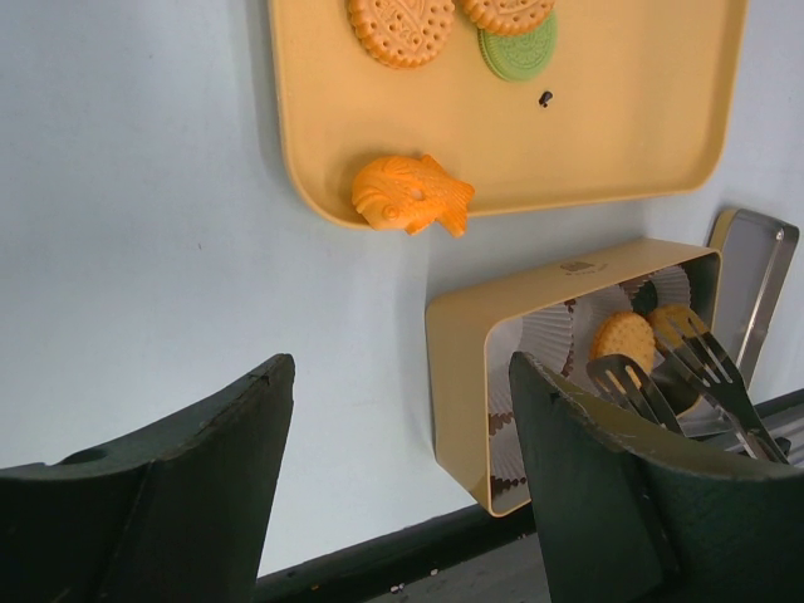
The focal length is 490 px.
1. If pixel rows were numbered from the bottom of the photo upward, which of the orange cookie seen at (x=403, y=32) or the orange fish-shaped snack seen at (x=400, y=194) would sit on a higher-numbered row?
the orange cookie
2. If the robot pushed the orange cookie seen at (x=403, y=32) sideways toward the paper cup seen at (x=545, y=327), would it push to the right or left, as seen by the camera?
right
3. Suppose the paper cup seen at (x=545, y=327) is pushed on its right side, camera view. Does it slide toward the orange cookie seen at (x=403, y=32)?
yes
